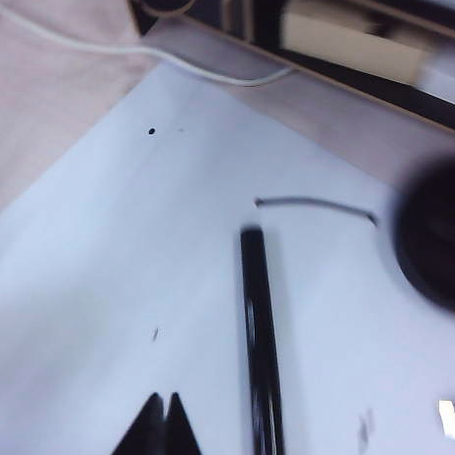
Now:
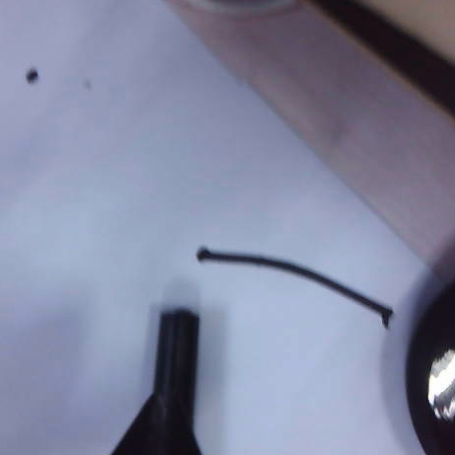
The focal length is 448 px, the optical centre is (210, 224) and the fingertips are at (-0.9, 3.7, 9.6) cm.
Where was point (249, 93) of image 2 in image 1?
[272, 122]
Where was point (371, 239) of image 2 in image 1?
[356, 180]
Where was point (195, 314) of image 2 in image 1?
[259, 230]
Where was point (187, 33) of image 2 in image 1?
[231, 99]
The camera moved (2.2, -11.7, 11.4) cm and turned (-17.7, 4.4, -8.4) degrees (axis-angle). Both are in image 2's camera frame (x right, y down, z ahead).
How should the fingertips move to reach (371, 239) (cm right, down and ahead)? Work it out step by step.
Match in image 1: (356, 180)
Lens distortion: small
Without the rotation = (356, 180) rotated by (17.7, -4.4, 8.4) degrees = (344, 56)
Parallax in y = 56 - 239 = -183 px
Pixels from centre = 56 - 224 = -168 px
Depth = (focal length · move down - pixels from centre · move ahead) / parallax = (448 · (-11.7) - (-168) · 11.4) / (-183) = (-5241.6 - (-1915.2)) / (-183) = -3326.4 / (-183) = 18.2 cm
Right of the camera = (x - centre x) · depth / focal length = (371 - 210) · 18.2 / 448 = 6.5 cm
Down from the camera = (y - centre y) · depth / focal length = (239 - 224) · 18.2 / 448 = 0.6 cm
Offset = (right, down, depth) - fingertips = (6.5, 0.6, 18.2) - (-0.9, 3.7, 9.6) = (7.4, -3.1, 8.6) cm
Between the fingers? no
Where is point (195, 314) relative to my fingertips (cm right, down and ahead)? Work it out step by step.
Match in image 1: (259, 230)
Lens distortion: small
Without the rotation = (259, 230) rotated by (17.7, -4.4, 8.4) degrees = (235, 93)
Parallax in y = 93 - 314 = -221 px
Pixels from centre = 93 - 224 = -131 px
Depth = (focal length · move down - pixels from centre · move ahead) / parallax = (448 · (-11.7) - (-131) · 11.4) / (-221) = (-5241.6 - (-1493.4)) / (-221) = -3748.2 / (-221) = 17.0 cm
Right of the camera = (x - centre x) · depth / focal length = (195 - 210) · 17.0 / 448 = -0.6 cm
Down from the camera = (y - centre y) · depth / focal length = (314 - 224) · 17.0 / 448 = 3.4 cm
Offset = (right, down, depth) - fingertips = (-0.6, 3.4, 17.0) - (-0.9, 3.7, 9.6) = (0.3, -0.3, 7.4) cm
Between the fingers? no
